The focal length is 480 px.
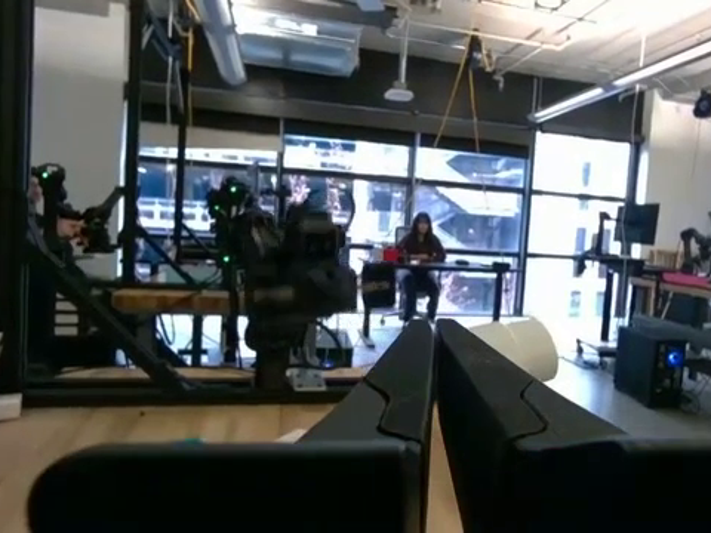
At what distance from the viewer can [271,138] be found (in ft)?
13.854

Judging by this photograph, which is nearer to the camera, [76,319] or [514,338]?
[514,338]

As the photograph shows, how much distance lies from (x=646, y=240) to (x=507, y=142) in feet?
5.397

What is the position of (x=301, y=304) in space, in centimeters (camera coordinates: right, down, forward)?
(-6.2, 4.4, 57.0)

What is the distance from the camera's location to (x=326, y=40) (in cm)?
378.8

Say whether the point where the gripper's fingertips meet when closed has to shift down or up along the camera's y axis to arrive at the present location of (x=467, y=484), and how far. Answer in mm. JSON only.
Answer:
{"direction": "down", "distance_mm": 19}

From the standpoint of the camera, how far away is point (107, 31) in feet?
10.968

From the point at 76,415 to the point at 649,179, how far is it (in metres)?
4.865

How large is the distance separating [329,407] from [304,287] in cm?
27.2

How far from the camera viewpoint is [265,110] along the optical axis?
13.811 feet

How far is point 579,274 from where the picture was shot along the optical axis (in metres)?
4.467

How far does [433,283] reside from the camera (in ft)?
13.717

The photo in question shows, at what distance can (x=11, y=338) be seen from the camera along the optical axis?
699 millimetres

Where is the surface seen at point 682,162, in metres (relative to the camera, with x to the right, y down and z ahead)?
(3.001, -0.961, 4.175)

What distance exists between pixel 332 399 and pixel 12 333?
0.455 metres

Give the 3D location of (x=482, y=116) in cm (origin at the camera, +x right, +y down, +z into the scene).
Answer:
(118.9, -141.1, 443.5)

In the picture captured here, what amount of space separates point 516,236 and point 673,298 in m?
1.538

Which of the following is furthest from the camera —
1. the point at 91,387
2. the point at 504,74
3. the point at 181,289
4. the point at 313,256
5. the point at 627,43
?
the point at 504,74

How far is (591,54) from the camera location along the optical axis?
3.808m

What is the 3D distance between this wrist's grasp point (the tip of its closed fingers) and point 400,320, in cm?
414.3

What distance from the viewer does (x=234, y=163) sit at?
4205mm

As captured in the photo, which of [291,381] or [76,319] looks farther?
[76,319]

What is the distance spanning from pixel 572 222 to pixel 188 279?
3881 millimetres

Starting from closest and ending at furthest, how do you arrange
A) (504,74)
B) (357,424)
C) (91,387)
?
(357,424) → (91,387) → (504,74)

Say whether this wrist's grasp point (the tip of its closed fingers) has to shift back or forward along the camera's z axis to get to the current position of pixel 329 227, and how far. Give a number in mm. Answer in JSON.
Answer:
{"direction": "forward", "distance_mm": 493}

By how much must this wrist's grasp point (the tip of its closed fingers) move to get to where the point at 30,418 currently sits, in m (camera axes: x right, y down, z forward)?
(-0.448, 0.183, 0.565)

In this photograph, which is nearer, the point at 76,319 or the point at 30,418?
the point at 30,418
